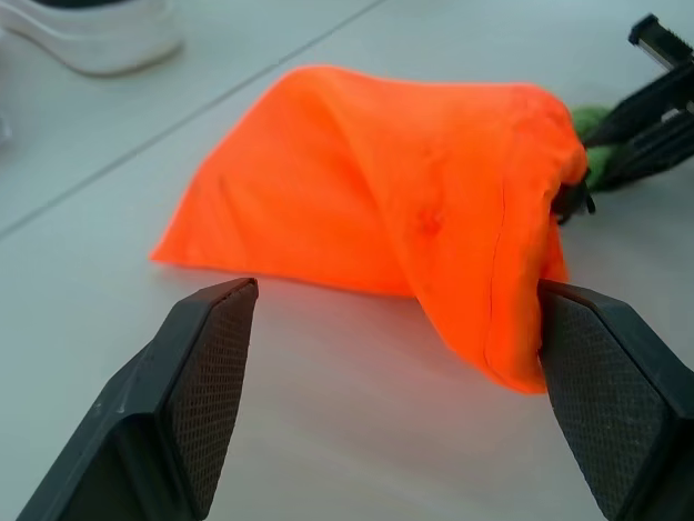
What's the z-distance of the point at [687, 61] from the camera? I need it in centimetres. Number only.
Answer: 17.5
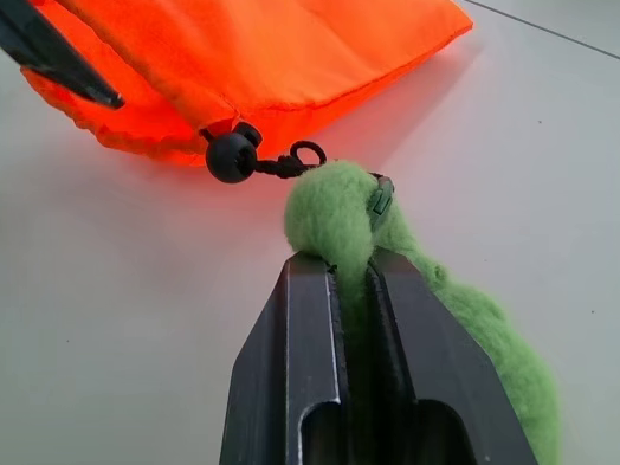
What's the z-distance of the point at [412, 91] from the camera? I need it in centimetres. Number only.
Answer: 24.8
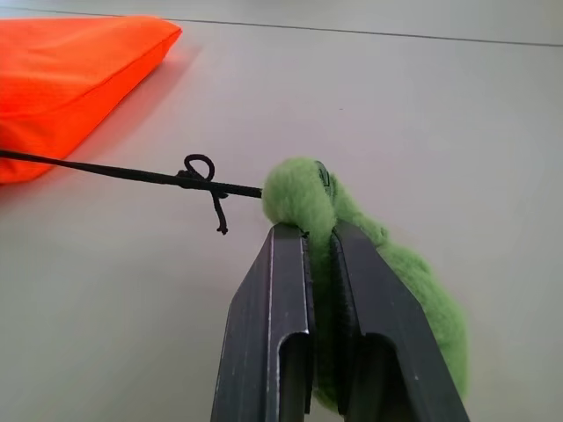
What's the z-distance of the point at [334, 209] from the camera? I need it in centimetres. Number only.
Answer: 9.2
